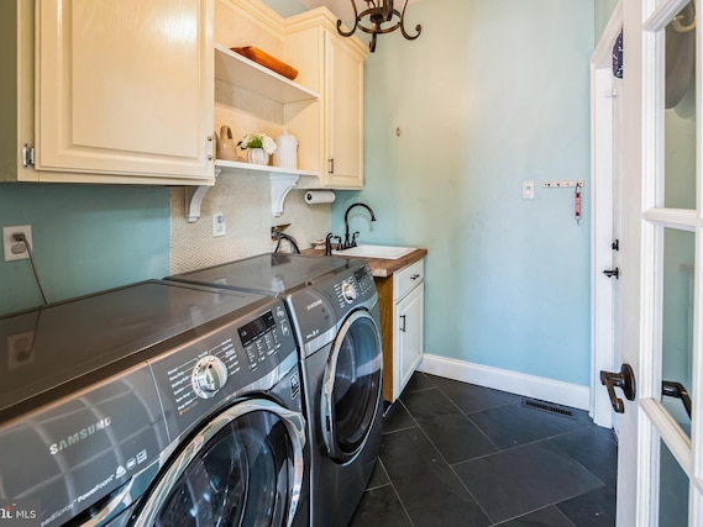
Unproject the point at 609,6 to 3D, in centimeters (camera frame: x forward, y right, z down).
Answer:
(175, 125, -124)

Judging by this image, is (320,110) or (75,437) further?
(320,110)

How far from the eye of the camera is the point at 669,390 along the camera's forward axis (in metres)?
0.65

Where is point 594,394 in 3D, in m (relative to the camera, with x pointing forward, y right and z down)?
(2.13, 1.43, 0.77)

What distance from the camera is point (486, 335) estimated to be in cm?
254

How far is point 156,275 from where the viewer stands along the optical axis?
1.56 m

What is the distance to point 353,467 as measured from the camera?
4.72ft

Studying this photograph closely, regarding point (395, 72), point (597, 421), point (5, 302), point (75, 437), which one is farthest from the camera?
point (395, 72)

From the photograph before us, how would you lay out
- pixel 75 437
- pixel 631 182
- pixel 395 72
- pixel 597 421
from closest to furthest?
pixel 75 437 → pixel 631 182 → pixel 597 421 → pixel 395 72

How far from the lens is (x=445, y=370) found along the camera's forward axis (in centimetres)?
268

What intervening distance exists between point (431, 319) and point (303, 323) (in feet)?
5.80

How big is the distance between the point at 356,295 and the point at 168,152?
0.87 meters

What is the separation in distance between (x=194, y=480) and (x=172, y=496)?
2.5 inches

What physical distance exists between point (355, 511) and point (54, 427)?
1.34 m

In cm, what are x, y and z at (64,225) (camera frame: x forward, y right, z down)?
(124, -98, -13)

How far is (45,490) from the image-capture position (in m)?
0.50

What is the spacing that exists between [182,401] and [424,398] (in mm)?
1988

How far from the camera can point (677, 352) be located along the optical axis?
2.07 feet

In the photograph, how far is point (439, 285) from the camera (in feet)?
8.75

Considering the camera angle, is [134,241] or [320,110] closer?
[134,241]

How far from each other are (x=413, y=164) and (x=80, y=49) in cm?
206

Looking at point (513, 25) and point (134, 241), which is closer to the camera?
point (134, 241)

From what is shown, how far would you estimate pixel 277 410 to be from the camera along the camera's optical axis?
94 centimetres
